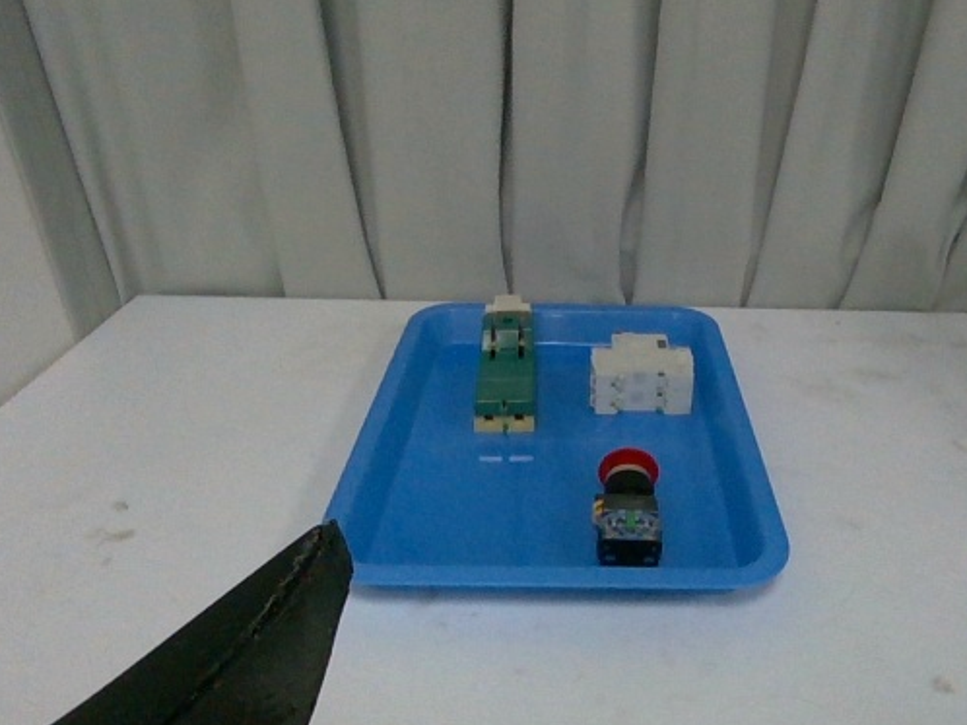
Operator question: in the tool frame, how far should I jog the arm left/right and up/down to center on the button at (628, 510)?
In the tool frame, pointing the fingers straight at the button at (628, 510) calls for a shift of 0.019 m right and 0.226 m down.

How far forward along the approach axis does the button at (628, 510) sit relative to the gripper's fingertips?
The approach depth from the fingertips to the button at (628, 510) is about 0.271 m.

